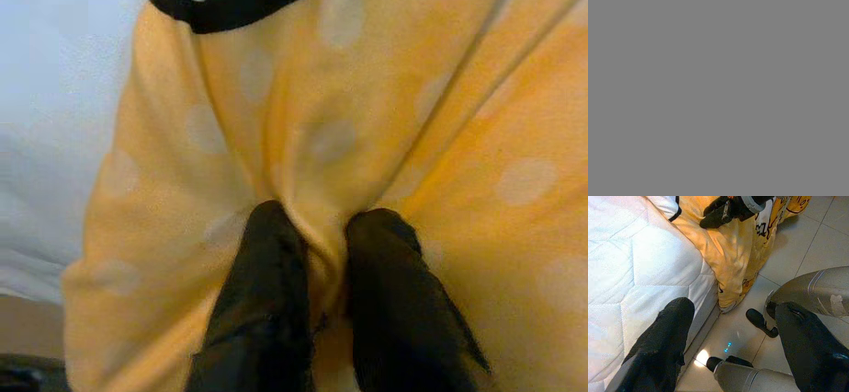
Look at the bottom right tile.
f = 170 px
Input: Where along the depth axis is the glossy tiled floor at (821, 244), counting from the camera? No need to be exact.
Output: 973 mm.
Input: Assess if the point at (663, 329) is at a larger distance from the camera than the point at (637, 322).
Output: no
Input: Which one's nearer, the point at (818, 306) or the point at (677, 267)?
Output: Going with the point at (677, 267).
